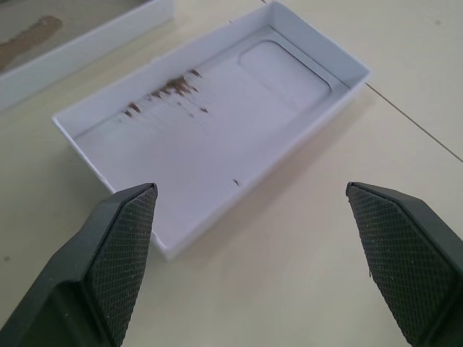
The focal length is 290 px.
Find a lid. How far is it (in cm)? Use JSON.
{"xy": [210, 122], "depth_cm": 27.5}
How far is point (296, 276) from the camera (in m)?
0.216
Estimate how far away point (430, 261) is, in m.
0.062
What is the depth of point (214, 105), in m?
0.285
